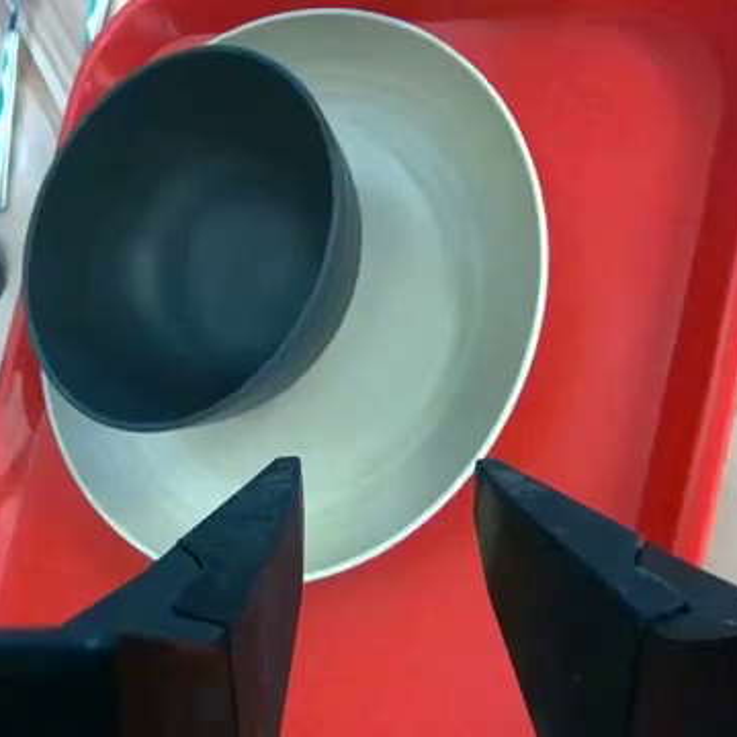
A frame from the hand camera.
Is the right half of the image free of the part of the bowl at [193, 265]?
yes
As a diptych made by cutting this image in two, which panel shows the handle at [3, 113], left or right?
left
